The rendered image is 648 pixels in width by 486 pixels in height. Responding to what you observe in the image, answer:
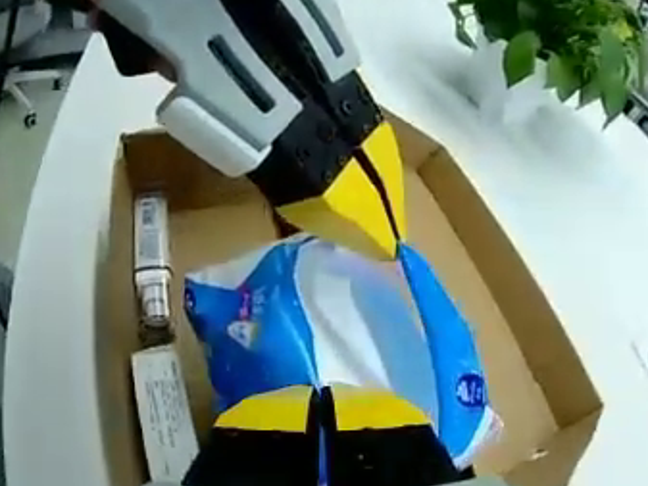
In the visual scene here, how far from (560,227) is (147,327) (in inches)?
17.91

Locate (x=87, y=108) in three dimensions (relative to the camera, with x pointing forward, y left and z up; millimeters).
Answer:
(423, 296, 162)

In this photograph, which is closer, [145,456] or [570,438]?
[145,456]

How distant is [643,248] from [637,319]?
15.0cm

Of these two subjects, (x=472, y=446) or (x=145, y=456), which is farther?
(x=145, y=456)

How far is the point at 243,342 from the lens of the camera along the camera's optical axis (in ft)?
0.474

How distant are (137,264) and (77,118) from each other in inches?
10.61

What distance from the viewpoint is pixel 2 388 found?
214mm

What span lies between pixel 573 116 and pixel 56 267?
34.45 inches

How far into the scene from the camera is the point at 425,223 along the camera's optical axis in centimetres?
36.7

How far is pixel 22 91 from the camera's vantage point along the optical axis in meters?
1.582

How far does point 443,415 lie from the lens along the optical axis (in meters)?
0.140

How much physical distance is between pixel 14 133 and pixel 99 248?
5.655 feet

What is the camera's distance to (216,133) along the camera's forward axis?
0.103 meters

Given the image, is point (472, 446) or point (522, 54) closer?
point (472, 446)

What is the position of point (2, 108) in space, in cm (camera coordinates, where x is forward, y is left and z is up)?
(149.6, 163.9, 64.3)

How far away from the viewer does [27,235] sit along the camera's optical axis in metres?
0.296

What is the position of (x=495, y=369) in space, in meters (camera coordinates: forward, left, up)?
(0.283, -0.131, -0.100)

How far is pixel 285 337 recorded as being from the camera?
0.138 meters

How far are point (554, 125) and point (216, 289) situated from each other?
2.278 feet

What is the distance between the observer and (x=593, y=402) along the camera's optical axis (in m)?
0.242

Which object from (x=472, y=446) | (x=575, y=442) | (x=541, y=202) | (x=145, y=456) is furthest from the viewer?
(x=541, y=202)

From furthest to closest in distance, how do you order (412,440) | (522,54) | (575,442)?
(522,54) → (575,442) → (412,440)
